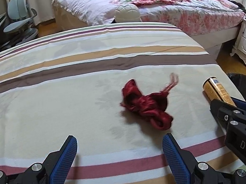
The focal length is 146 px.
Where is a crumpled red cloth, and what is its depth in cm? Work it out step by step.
Position in the image: (147, 105)
Endpoints: (122, 96), (167, 101)
Size in the image = sqrt((167 - 122)^2 + (101 - 96)^2) = 45 px
Real size ≈ 4.4 cm
Distance from the camera = focal length * real size / size in the image = 146 * 4.4 / 45 = 14.3 cm
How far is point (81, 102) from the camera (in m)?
0.162
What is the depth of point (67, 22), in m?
1.298
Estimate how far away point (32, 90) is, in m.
0.178
